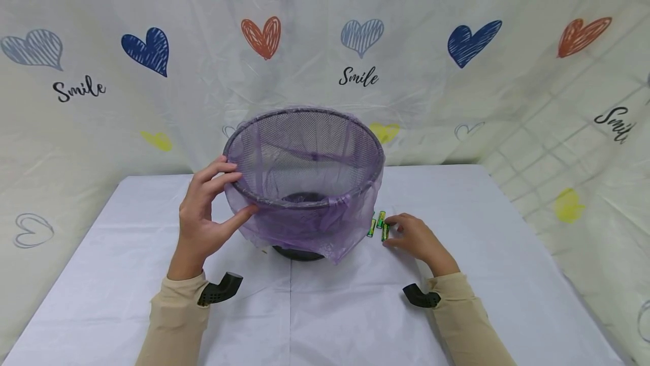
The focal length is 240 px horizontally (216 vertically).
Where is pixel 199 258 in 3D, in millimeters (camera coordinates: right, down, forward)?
(-157, 111, 317)

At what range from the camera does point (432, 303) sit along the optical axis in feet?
1.295

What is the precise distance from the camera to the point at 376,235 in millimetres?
539

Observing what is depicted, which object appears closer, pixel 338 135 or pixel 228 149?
pixel 228 149

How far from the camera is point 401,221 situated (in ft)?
1.631

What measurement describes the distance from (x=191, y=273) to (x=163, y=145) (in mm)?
439

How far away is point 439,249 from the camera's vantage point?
1.424ft

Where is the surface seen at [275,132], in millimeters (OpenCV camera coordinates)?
(-76, -104, 439)

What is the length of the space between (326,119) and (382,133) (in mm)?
260

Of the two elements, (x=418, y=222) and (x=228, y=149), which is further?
(x=418, y=222)

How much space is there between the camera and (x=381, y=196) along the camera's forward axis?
2.056ft

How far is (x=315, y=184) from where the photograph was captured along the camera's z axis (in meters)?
0.544

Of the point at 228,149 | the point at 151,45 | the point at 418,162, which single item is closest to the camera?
the point at 228,149

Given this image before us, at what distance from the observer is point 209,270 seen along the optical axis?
0.498 meters

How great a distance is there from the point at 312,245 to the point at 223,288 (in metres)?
0.142

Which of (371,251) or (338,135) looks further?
(371,251)

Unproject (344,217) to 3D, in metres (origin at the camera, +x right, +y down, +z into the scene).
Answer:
(0.035, 0.050, 0.308)

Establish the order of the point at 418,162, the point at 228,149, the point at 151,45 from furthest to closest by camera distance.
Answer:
the point at 418,162
the point at 151,45
the point at 228,149

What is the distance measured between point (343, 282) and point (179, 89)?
1.805ft

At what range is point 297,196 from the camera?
573 mm

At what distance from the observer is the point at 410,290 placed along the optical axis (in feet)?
1.378

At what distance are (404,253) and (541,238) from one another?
12.36 inches

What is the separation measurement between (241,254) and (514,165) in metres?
0.692
